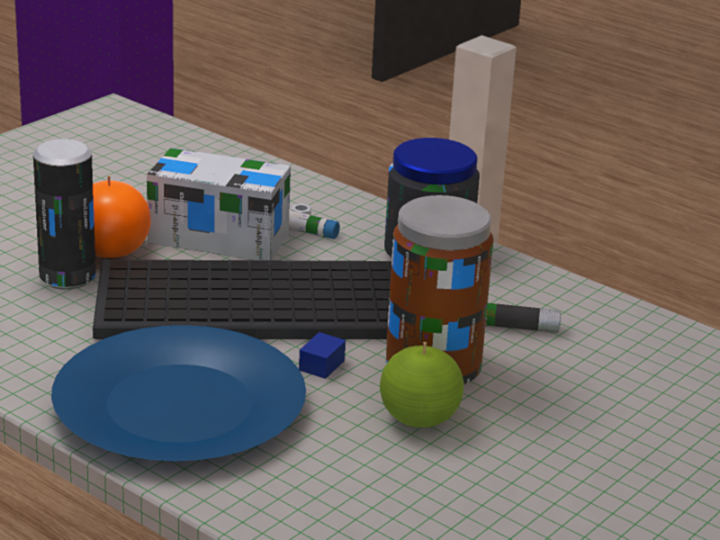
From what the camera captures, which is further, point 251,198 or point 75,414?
point 251,198

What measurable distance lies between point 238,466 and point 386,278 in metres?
0.32

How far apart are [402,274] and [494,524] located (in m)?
0.24

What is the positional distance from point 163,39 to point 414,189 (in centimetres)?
170.8

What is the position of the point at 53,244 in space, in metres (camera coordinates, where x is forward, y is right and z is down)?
(1.526, -0.283, -0.024)

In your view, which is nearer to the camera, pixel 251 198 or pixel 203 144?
pixel 251 198

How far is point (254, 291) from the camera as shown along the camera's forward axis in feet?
5.02

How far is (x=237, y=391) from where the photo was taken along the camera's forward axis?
140.0cm

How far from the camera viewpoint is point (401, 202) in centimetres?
158.9

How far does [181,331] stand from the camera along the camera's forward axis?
4.796ft

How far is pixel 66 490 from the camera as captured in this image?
254.3 centimetres

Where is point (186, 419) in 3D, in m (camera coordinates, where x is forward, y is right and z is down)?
(1.359, -0.142, 0.123)

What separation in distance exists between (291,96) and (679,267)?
114.4cm

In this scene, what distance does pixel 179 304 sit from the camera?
4.927 ft

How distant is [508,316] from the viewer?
1.51 metres

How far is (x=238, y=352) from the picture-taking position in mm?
1442

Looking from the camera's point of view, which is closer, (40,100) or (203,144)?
(203,144)
